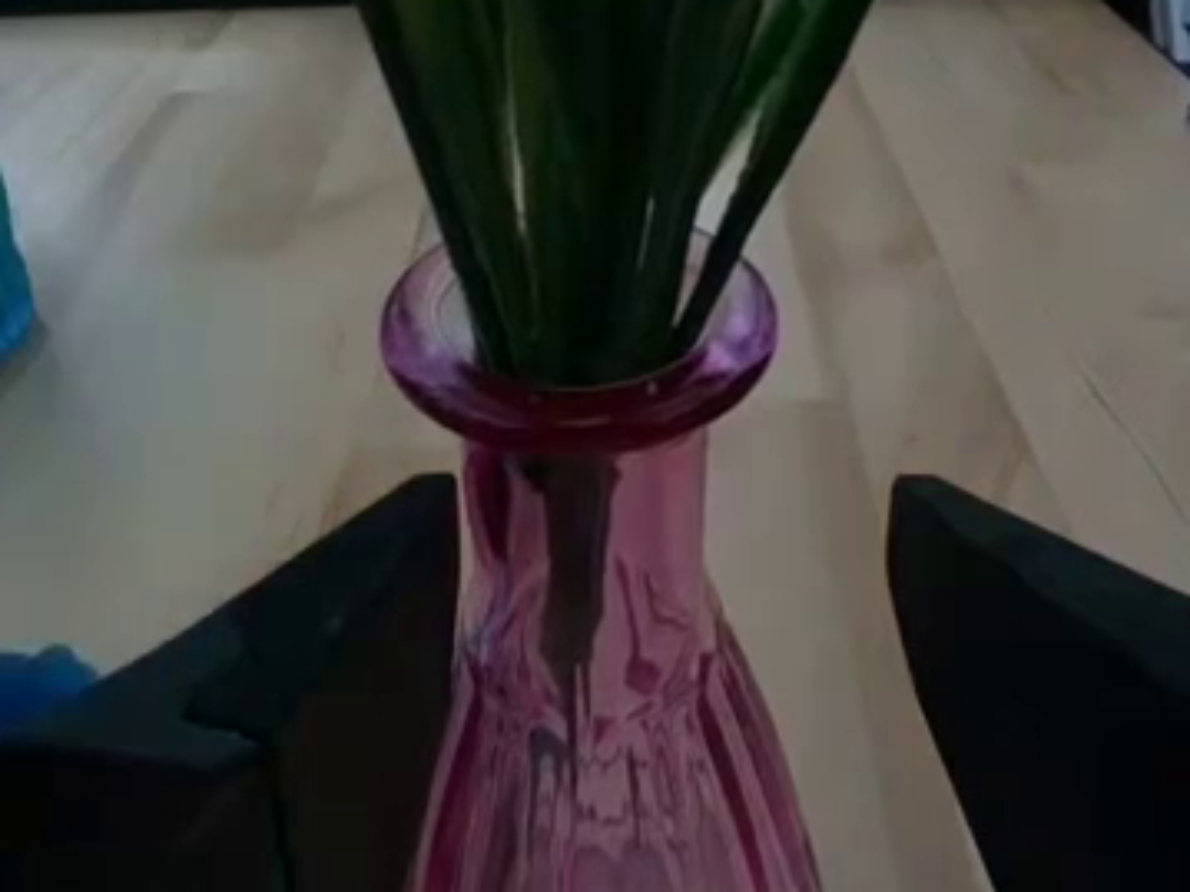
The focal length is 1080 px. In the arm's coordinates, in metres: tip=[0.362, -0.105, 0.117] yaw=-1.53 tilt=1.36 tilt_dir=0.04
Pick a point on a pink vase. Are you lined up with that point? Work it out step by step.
Pink vase: pixel (585, 635)
Where the gripper would land if it went straight down: (689, 531)
Offset right in the picture: about -0.011 m
Offset up in the picture: about -0.006 m
Picture right, in the arm's axes = (cos(yaw), sin(yaw)) = (cos(-1.53), sin(-1.53)) = (0.041, -0.999)
Picture up, in the arm's axes = (-sin(yaw), cos(yaw)) = (0.999, 0.041)
Move = offset right * picture right + offset up * picture up = -0.011 * (0.041, -0.999) + (-0.006) * (0.999, 0.041) = (-0.006, 0.011) m
Goal = tip + move = (0.362, -0.105) + (-0.006, 0.011) = (0.356, -0.094) m
Distance to move = sqrt((-0.006)^2 + 0.011^2) = 0.013 m
Lined up (within 0.02 m)? 0.013 < 0.02, so yes
